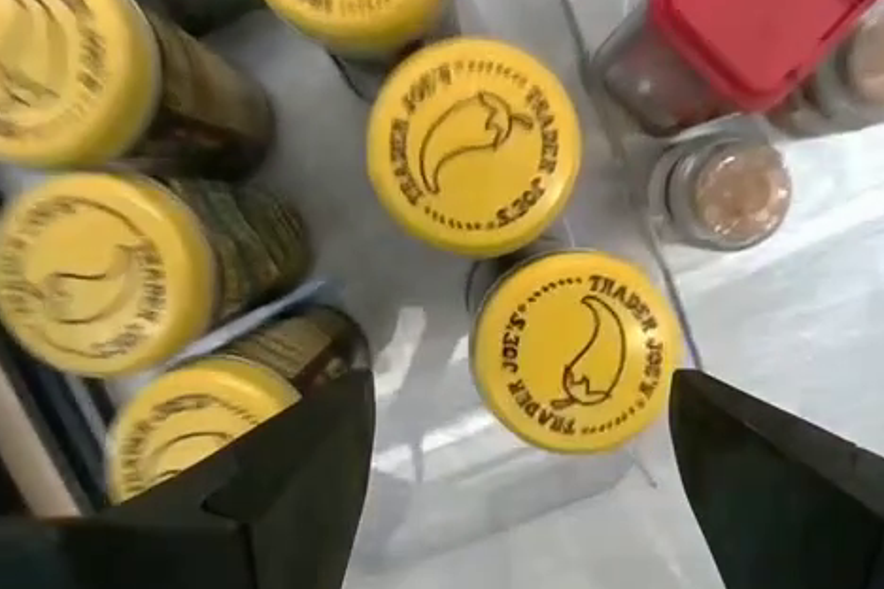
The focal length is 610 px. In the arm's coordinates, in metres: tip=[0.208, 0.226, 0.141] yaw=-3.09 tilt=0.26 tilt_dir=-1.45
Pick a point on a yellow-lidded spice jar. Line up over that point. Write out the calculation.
Yellow-lidded spice jar: pixel (131, 257)
Going straight down, the gripper lands at: (519, 362)
Gap right in the image ≈ -0.089 m
Gap up in the image ≈ 0.026 m
Image right, in the arm's axes = (cos(yaw), sin(yaw)) = (cos(-3.09), sin(-3.09)) = (-0.999, -0.052)
Image up, in the arm's axes = (-sin(yaw), cos(yaw)) = (0.052, -0.999)
Move = gap right * image right + gap up * image up = -0.089 * (-0.999, -0.052) + 0.026 * (0.052, -0.999) = (0.090, -0.021) m
Target = tip + move = (0.208, 0.226) + (0.090, -0.021) = (0.298, 0.205) m
Distance to move = sqrt(0.090^2 + (-0.021)^2) = 0.092 m
Lined up before the move (within 0.02 m)? 0.092 >= 0.02, so no
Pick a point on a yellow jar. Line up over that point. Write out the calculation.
Yellow jar: pixel (235, 386)
Going straight down, the gripper lands at: (519, 362)
Gap right in the image ≈ -0.069 m
Gap up in the image ≈ -0.005 m
Image right, in the arm's axes = (cos(yaw), sin(yaw)) = (cos(-3.09), sin(-3.09)) = (-0.999, -0.052)
Image up, in the arm's axes = (-sin(yaw), cos(yaw)) = (0.052, -0.999)
Move = gap right * image right + gap up * image up = -0.069 * (-0.999, -0.052) + (-0.005) * (0.052, -0.999) = (0.069, 0.009) m
Target = tip + move = (0.208, 0.226) + (0.069, 0.009) = (0.277, 0.235) m
Distance to move = sqrt(0.069^2 + 0.009^2) = 0.070 m
Lined up before the move (within 0.02 m)? 0.070 >= 0.02, so no
